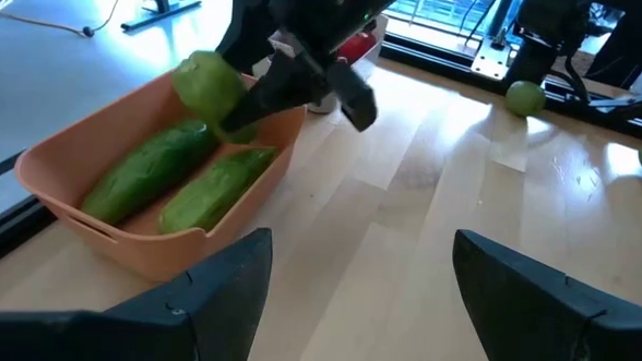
Checking the point at (x=332, y=74) against the point at (x=39, y=22), the farther from the camera turns out to be the point at (x=39, y=22).
The distance from the camera to the point at (x=99, y=88) is eighty-one inches.
From the viewpoint of this photo, the point at (x=556, y=33) is nineteen inches away.
Weighing the point at (x=233, y=195) against the point at (x=15, y=103) for camera distance, the nearer is the point at (x=233, y=195).
Between the point at (x=233, y=195) and the point at (x=556, y=33), the distance is nineteen inches.
The photo places the point at (x=307, y=314) at a depth of eleven inches.
The distance separating the point at (x=15, y=103) and the point at (x=307, y=314) is roughly ninety-one inches.
